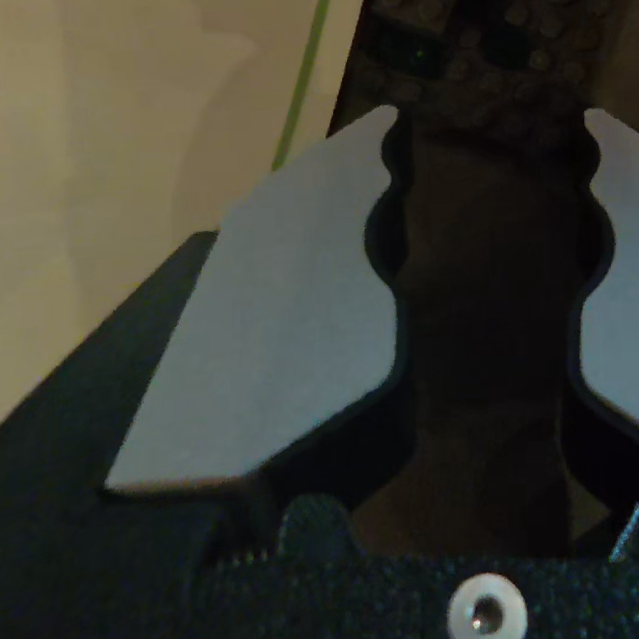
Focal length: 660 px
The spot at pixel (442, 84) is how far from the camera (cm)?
13.7
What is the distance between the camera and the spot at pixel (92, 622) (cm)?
6.5
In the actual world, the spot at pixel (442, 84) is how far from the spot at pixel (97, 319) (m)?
0.088
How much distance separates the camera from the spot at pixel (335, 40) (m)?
0.132
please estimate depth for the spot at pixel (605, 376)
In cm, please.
7.0
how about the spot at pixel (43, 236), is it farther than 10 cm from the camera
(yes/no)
Yes
